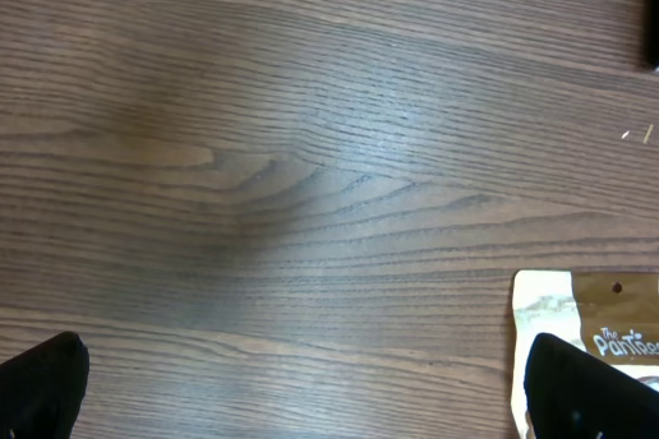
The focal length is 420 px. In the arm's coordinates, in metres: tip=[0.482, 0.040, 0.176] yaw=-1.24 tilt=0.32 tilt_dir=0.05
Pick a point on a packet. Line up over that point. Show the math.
Packet: pixel (628, 317)
Spot straight below the gripper: (273, 220)
Error right in the image ~ 0.266 m
Error up in the image ~ -0.073 m
Image right, in the arm's axes = (cos(yaw), sin(yaw)) = (cos(-1.24), sin(-1.24)) = (0.325, -0.946)
Image up, in the arm's axes = (-sin(yaw), cos(yaw)) = (0.946, 0.325)
Move = error right * image right + error up * image up = 0.266 * (0.325, -0.946) + (-0.073) * (0.946, 0.325) = (0.017, -0.275) m
Goal = tip + move = (0.482, 0.040) + (0.017, -0.275) = (0.499, -0.235) m
Length of the move = sqrt(0.017**2 + (-0.275)**2) = 0.276 m
Lined up before the move (within 0.02 m)? 0.276 >= 0.02, so no
